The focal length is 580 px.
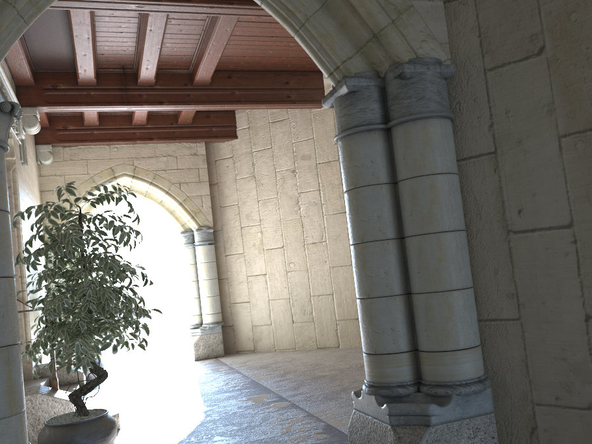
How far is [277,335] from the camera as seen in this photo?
762cm

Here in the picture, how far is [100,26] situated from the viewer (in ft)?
17.0

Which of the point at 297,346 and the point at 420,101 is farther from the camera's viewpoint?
the point at 297,346

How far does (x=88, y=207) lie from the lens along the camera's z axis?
7574mm

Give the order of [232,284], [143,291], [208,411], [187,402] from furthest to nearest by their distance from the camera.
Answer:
[143,291]
[232,284]
[187,402]
[208,411]

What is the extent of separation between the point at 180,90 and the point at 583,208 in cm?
500

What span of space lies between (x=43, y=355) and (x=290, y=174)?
3.64 metres

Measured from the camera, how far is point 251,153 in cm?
790

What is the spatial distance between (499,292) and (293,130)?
5.57 m

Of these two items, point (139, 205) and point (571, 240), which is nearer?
point (571, 240)

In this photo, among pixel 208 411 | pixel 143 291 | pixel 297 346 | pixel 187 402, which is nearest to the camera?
pixel 208 411

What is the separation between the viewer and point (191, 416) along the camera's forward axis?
4281 mm

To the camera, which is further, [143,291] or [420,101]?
[143,291]

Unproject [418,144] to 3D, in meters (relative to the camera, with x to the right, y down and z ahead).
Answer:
(0.49, -0.31, 2.30)

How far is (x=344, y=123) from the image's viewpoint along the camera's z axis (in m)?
2.46

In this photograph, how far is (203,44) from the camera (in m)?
5.60

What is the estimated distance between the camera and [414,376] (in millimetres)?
2322

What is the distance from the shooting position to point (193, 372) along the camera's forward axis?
651 centimetres

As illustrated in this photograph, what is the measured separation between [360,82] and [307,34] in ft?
1.00

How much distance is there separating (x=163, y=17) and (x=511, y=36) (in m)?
3.24

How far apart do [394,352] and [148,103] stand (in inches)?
185

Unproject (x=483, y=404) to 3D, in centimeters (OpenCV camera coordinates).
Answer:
(73, 71, 222)

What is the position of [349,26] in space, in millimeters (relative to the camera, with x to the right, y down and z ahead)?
(221, -808, 2405)
